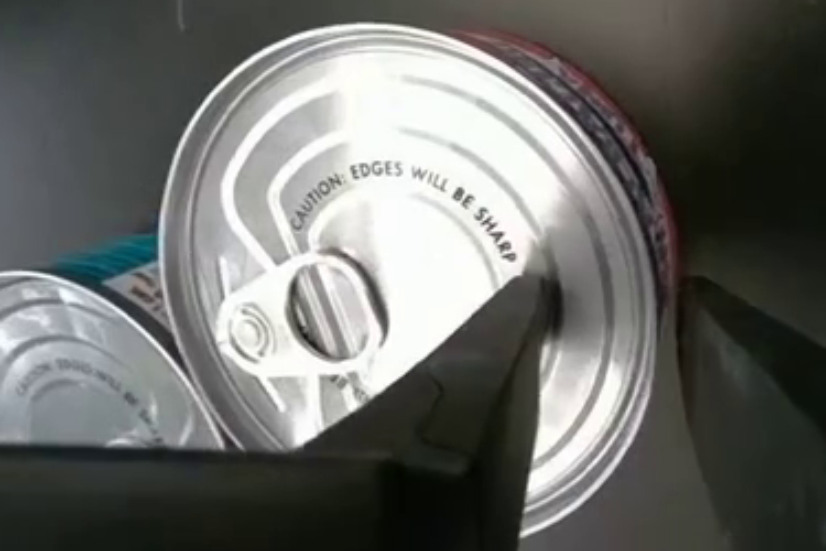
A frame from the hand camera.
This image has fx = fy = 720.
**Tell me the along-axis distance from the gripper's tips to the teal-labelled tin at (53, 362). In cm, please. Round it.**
About 1 centimetre.

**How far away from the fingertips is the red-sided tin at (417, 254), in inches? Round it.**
About 1 inch.

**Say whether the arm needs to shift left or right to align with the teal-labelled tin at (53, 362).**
Left.

